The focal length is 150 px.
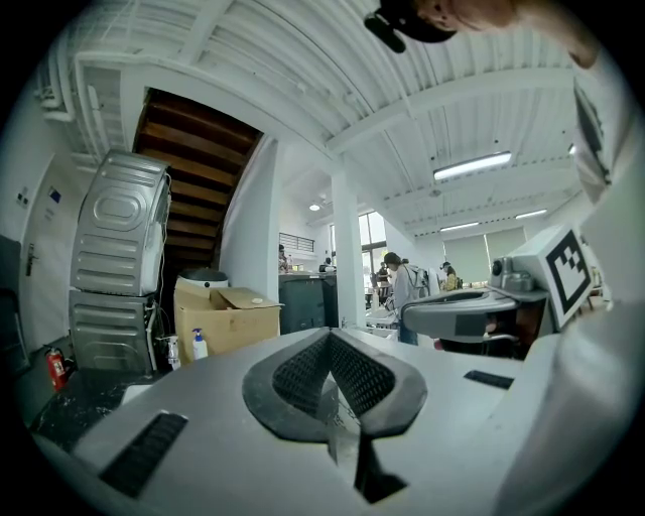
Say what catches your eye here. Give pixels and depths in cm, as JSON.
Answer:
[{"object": "bottle", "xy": [198, 345], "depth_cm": 47.5}]

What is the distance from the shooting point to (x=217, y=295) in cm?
102.6

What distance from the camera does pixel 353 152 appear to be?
1.839 metres

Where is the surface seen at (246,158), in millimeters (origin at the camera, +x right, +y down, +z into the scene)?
(-916, -1125, 1471)

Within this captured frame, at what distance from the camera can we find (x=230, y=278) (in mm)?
1775

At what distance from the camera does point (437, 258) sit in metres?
5.024

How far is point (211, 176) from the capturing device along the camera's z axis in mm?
1376

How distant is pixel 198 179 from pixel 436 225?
5.515m

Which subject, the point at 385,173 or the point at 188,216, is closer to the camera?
the point at 188,216

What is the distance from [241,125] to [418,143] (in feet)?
7.221

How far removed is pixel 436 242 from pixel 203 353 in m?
6.796

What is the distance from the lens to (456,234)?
465.1 centimetres

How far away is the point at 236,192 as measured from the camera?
2.048m

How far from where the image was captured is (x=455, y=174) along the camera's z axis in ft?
5.071

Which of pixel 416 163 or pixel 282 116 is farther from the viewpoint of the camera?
pixel 416 163

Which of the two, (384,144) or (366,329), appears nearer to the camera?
(366,329)

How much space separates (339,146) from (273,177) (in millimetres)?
891

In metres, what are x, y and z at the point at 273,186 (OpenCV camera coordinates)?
(-0.456, -0.605, 1.232)
